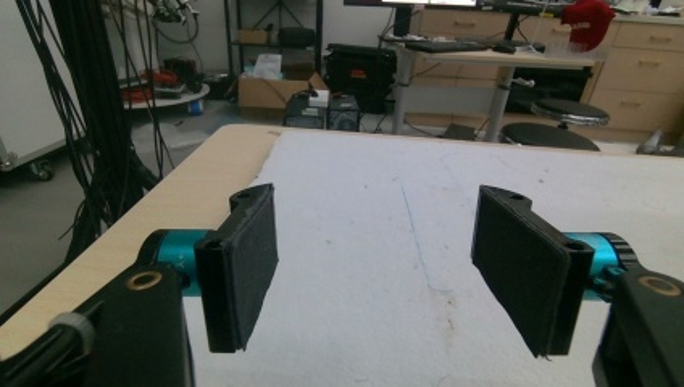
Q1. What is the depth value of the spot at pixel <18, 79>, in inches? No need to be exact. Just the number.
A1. 66

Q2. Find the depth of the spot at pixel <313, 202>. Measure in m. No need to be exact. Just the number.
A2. 0.31

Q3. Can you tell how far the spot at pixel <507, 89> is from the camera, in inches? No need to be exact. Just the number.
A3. 75

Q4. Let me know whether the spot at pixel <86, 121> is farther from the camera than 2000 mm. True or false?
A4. false

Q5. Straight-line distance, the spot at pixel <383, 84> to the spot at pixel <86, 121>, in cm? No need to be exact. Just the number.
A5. 210

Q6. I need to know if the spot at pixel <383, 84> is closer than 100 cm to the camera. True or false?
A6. false

